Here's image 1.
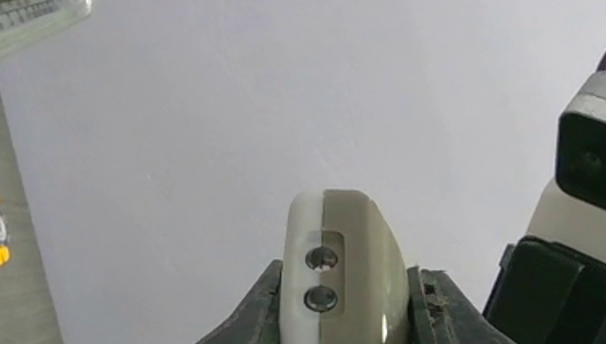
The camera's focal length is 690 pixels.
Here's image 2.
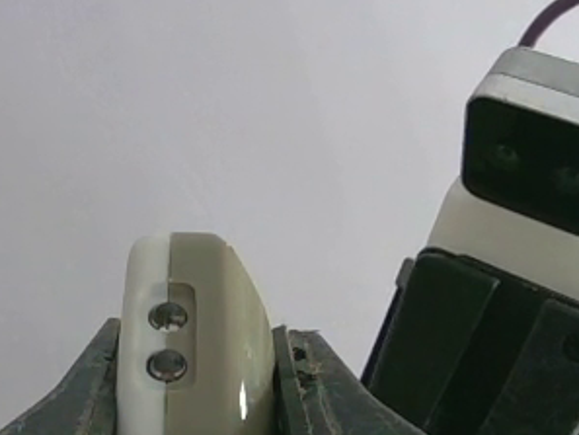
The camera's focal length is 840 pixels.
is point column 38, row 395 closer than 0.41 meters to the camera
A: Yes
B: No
B
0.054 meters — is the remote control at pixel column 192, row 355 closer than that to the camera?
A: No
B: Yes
A
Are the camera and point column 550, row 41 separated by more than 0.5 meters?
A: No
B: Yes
B
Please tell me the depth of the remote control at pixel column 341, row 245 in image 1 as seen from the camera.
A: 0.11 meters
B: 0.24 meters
A
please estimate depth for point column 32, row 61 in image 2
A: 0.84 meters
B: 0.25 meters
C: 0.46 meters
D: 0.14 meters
A
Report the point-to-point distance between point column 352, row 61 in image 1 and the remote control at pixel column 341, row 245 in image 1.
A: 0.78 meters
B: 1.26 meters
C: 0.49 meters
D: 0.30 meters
A
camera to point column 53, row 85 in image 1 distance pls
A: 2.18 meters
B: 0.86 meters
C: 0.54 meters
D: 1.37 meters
B
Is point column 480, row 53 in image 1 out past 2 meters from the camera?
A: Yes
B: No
B
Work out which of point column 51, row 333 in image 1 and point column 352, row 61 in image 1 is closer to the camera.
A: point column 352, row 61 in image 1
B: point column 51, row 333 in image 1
B
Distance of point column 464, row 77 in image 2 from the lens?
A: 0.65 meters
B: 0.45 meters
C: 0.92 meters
C
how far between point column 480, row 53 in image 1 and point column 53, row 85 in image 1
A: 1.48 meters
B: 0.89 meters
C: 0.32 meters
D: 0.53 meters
D
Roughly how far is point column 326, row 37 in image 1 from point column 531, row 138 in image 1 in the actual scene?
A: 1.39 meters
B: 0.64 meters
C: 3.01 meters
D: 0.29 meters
D
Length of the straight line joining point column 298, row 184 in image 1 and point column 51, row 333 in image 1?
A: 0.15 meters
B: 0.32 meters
B
